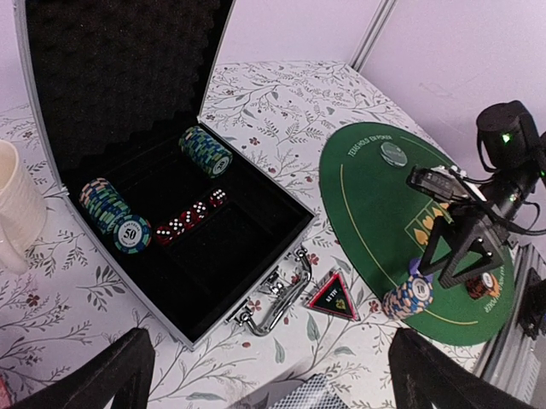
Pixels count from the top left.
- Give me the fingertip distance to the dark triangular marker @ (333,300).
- Roughly 0.231m.
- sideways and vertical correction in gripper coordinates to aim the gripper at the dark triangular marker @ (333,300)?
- Right: 0.068m, then down: 0.144m.
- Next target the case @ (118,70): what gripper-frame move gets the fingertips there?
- Left: 0.139m, then up: 0.099m, then forward: 0.186m.
